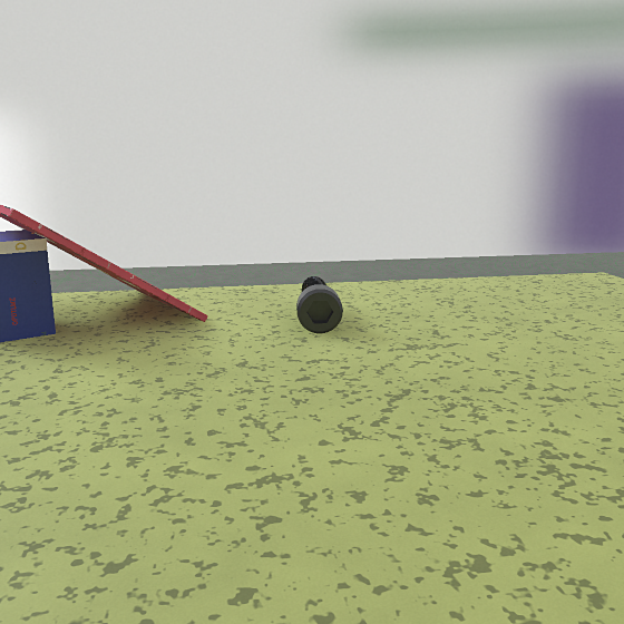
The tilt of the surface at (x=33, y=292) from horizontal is 90 deg.
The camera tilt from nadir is 76 deg.
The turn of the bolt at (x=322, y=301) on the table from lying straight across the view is 87 deg.
